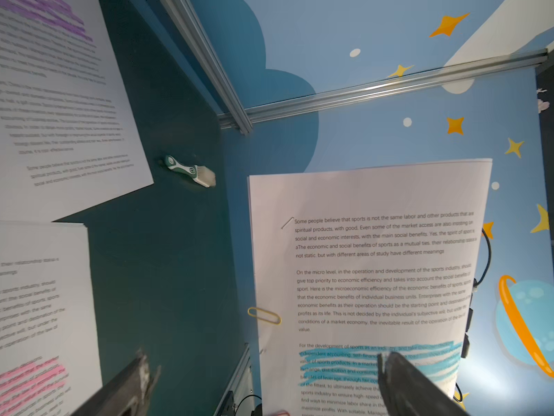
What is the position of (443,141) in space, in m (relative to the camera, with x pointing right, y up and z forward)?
(0.491, 0.179, 0.727)

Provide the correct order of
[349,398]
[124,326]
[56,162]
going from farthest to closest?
[124,326], [56,162], [349,398]

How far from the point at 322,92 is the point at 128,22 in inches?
20.22

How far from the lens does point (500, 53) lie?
0.669 m

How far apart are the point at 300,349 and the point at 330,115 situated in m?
0.704

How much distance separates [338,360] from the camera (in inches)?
6.79

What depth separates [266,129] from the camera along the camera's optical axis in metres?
0.769

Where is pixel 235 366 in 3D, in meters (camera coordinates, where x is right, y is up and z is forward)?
(-0.119, -0.424, 0.630)

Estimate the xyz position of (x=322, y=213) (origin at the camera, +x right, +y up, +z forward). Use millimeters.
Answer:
(31, -4, 160)

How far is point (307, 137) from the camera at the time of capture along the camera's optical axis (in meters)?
0.760

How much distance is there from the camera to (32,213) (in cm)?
19.2

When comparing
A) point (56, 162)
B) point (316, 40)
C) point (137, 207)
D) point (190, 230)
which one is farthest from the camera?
point (316, 40)

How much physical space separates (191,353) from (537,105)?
3.524 ft

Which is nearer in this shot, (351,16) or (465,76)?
(351,16)

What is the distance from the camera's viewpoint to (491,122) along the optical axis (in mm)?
719

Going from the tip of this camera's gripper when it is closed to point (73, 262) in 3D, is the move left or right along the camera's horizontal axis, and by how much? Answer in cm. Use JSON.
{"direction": "left", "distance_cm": 19.9}

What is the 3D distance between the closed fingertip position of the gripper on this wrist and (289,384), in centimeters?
11.5

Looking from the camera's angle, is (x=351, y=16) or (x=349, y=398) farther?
(x=351, y=16)

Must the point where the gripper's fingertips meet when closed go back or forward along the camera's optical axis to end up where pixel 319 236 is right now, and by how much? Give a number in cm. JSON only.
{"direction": "forward", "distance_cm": 7.1}

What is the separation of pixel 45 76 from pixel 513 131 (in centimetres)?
102.4

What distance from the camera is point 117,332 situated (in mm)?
258

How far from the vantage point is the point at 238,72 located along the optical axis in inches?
23.31

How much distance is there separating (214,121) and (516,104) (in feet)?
2.832

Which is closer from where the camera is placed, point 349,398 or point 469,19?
point 349,398

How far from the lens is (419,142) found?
2.405 ft

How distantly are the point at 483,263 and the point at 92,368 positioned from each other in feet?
3.066

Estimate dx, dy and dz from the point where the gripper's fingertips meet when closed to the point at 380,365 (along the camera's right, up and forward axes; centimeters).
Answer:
(4.8, -0.5, 0.6)
